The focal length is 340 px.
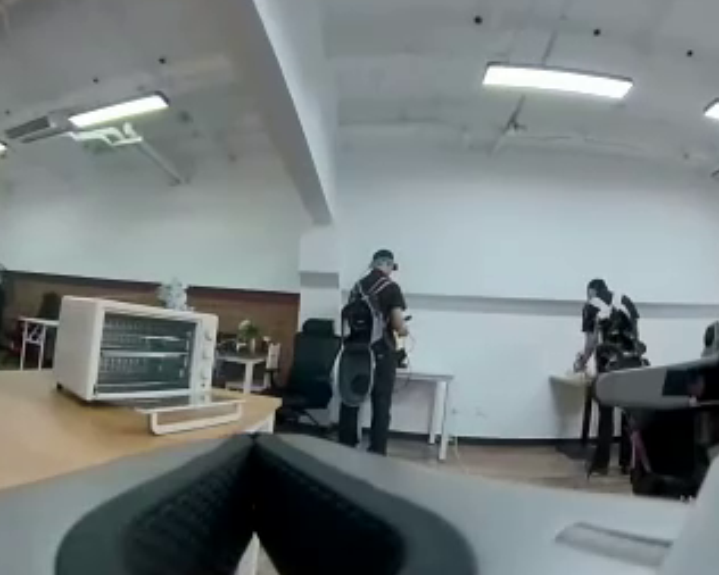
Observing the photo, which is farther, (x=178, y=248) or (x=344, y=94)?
(x=178, y=248)

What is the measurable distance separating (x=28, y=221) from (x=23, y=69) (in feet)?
9.512

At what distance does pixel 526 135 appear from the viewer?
332.2 cm

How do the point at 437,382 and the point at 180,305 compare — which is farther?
the point at 437,382

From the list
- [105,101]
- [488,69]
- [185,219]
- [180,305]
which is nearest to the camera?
[180,305]

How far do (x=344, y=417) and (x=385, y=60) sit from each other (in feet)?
9.856

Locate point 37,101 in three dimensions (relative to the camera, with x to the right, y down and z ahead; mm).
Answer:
(-3687, -2298, 2573)

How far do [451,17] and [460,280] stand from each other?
96.64 inches

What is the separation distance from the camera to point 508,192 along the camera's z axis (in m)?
3.817

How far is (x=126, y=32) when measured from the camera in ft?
6.956

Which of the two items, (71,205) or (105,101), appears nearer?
(105,101)

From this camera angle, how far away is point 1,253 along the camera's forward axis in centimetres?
366.6

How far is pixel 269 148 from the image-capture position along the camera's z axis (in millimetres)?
3943

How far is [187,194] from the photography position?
392.0 centimetres

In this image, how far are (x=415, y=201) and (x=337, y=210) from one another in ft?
2.802

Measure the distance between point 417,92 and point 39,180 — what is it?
588.1 centimetres

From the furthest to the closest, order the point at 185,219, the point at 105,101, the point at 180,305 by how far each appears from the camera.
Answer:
1. the point at 185,219
2. the point at 105,101
3. the point at 180,305

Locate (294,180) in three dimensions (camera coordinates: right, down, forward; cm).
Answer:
(-47.3, -82.5, 253.3)

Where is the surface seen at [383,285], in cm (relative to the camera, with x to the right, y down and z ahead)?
(19.3, -1.8, 281.6)

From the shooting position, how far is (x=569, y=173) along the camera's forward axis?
12.620 feet

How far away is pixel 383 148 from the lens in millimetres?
3871

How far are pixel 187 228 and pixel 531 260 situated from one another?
4009 mm

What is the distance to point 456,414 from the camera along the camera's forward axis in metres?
3.594
